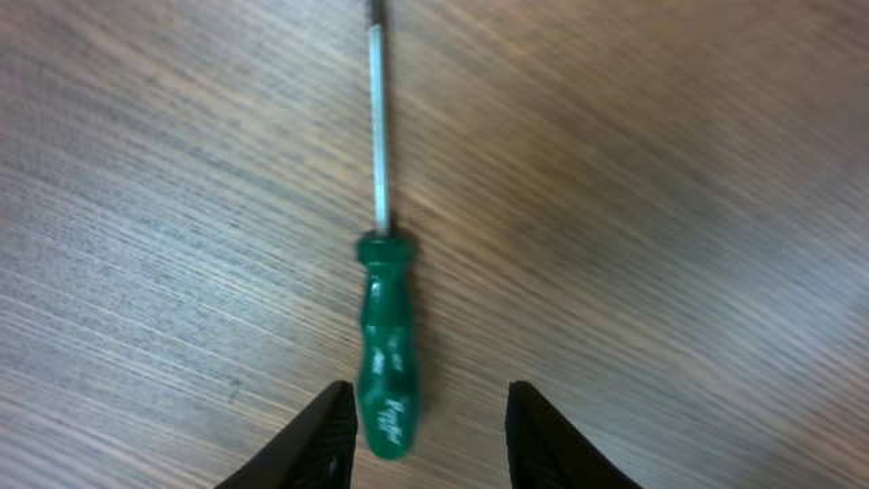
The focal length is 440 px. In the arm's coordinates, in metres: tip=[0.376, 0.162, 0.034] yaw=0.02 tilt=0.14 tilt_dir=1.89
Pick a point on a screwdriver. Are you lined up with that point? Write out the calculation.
Screwdriver: at (387, 393)
Where the gripper would land: (439, 306)
Error right in the picture ≈ -0.014 m
Error up in the picture ≈ -0.020 m
Picture right, in the arm's axes = (cos(yaw), sin(yaw)) = (cos(0.02), sin(0.02)) = (1.000, 0.020)
Picture up, in the arm's axes = (-sin(yaw), cos(yaw)) = (-0.020, 1.000)
Move = error right × picture right + error up × picture up = -0.014 × (1.000, 0.020) + (-0.020) × (-0.020, 1.000) = (-0.014, -0.020) m
Target = tip + move = (0.376, 0.162) + (-0.014, -0.020) = (0.362, 0.142) m
Length of the move = √((-0.014)² + (-0.020)²) = 0.024 m
Lined up (within 0.02 m)? 0.024 ≥ 0.02, so no
